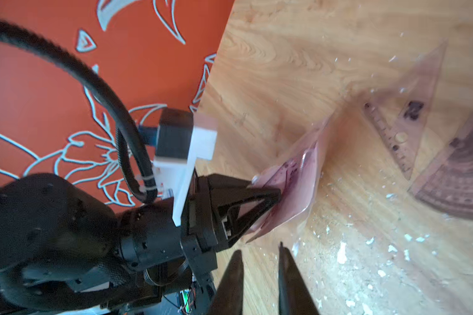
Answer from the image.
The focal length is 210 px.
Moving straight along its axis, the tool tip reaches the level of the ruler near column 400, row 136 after 11.2 centimeters.
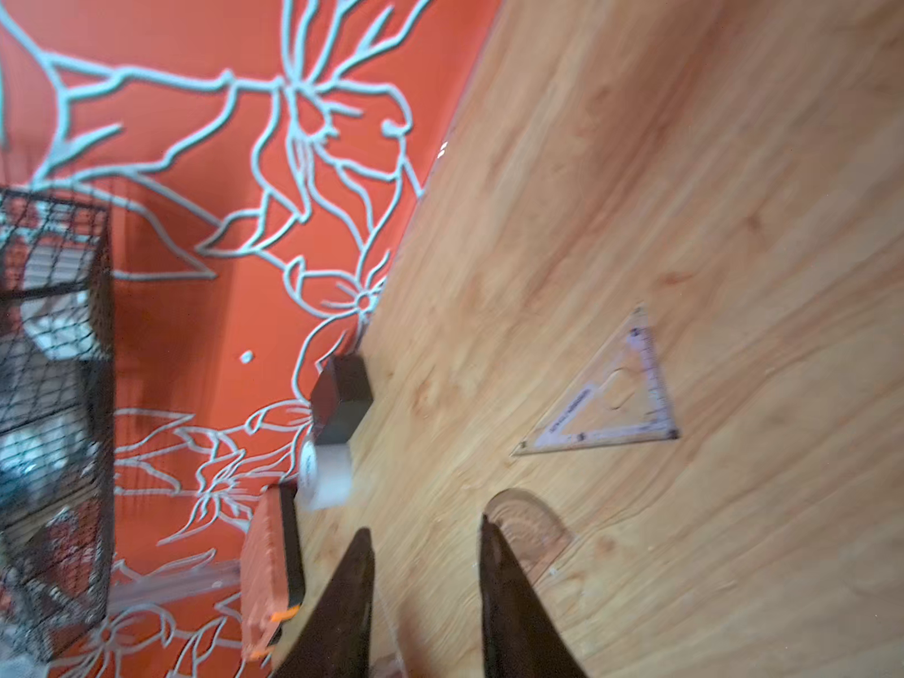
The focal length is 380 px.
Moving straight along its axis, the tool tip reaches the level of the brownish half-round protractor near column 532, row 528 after 11.4 centimeters.
